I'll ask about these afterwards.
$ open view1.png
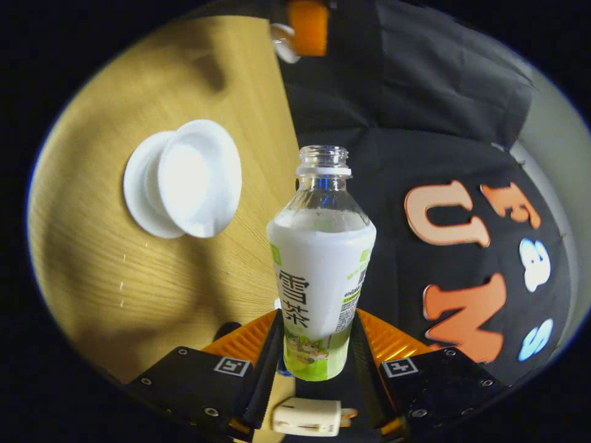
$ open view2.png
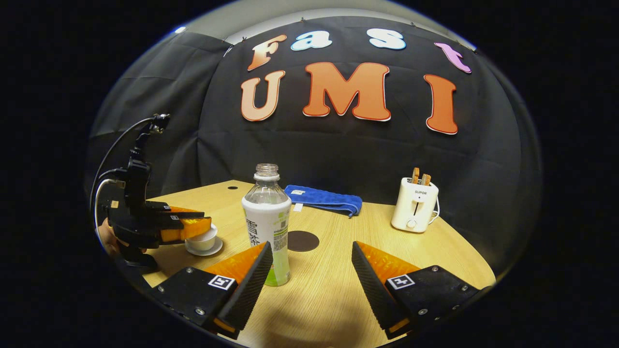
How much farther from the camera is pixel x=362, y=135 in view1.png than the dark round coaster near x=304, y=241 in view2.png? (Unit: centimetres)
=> 41.9
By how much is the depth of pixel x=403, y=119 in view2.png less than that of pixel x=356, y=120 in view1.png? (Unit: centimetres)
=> 33.4
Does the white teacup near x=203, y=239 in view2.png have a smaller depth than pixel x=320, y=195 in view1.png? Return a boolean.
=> false
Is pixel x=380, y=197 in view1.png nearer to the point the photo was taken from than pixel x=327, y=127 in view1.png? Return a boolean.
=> true
